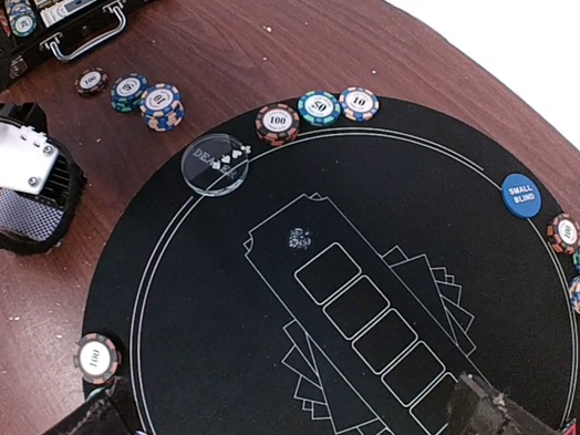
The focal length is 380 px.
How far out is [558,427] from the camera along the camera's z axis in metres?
0.240

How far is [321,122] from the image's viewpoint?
34.7 cm

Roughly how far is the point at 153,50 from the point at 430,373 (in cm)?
44.2

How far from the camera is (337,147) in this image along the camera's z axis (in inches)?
13.52

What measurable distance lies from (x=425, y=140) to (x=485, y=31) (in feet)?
0.612

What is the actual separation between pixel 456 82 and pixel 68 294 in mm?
462

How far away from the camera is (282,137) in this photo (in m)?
0.336

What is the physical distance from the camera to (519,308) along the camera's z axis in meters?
0.286

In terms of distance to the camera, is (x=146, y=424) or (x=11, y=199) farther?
(x=11, y=199)

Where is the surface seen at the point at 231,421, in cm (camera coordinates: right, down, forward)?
(-4.2, 15.0, 24.7)

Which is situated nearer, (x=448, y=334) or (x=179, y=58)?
(x=448, y=334)

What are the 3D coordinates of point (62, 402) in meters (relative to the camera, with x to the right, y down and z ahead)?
(-0.185, 0.152, 0.243)

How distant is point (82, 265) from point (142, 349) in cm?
9.3

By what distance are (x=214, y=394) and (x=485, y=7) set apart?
489mm

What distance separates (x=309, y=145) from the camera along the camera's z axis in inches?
13.53

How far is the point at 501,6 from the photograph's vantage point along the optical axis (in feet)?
1.113

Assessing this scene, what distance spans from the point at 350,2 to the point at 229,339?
440 mm

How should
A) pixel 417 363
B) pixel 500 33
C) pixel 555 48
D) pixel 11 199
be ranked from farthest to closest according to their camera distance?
pixel 500 33 → pixel 555 48 → pixel 11 199 → pixel 417 363

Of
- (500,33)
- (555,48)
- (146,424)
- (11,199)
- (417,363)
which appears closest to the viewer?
(146,424)

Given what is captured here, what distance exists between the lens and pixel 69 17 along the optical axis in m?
0.378

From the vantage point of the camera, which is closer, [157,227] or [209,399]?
[209,399]

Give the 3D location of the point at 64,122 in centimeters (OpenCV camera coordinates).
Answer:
(-24.7, -10.3, 35.2)

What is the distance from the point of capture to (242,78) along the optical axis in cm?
38.0
